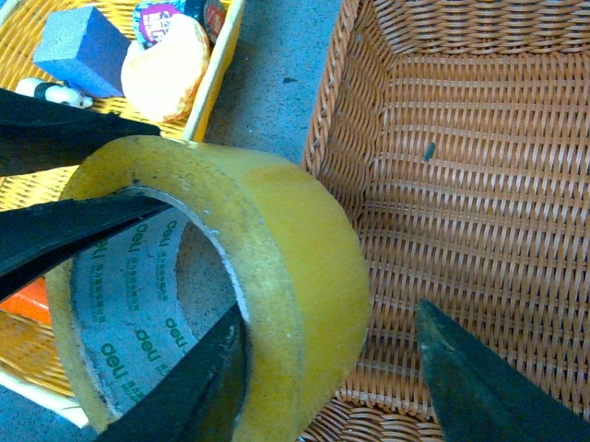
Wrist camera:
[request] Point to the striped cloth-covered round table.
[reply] Striped cloth-covered round table not found
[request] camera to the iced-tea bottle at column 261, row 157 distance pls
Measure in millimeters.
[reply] Not visible
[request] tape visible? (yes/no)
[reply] Yes
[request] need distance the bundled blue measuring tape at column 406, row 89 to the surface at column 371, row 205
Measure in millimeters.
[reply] No bundled blue measuring tape visible
